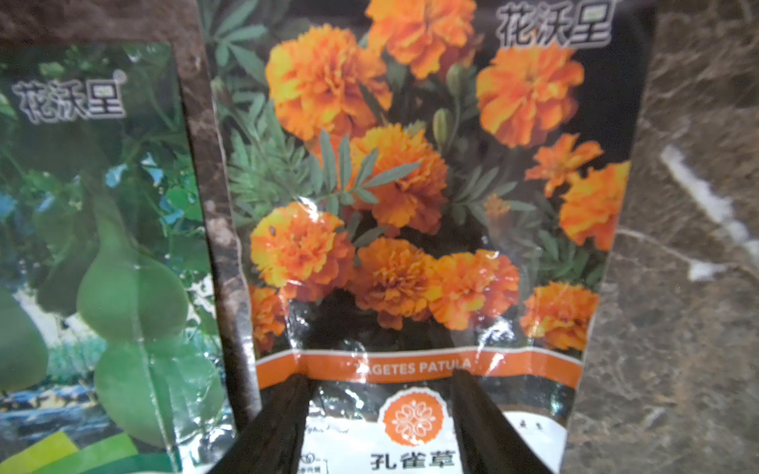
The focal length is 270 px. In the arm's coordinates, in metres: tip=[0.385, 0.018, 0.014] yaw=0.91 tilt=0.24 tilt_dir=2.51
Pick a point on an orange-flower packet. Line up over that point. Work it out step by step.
Orange-flower packet: pixel (411, 205)
Spot straight below the gripper: (379, 387)
Gap right in the picture ≈ 0.008 m
Gap up in the picture ≈ 0.061 m
Picture right, in the arm's axes = (cos(yaw), sin(yaw)) = (cos(0.91), sin(0.91)) = (0.614, 0.790)
Picture up, in the arm's axes = (-sin(yaw), cos(yaw)) = (-0.790, 0.614)
Move = gap right × picture right + gap up × picture up = 0.008 × (0.614, 0.790) + 0.061 × (-0.790, 0.614) = (-0.043, 0.044) m
Target = tip + move = (0.385, 0.018) + (-0.043, 0.044) = (0.342, 0.062) m
Distance to move = √((-0.043)² + 0.044²) = 0.062 m
Lined up before moving (within 0.02 m)? 0.062 ≥ 0.02, so no
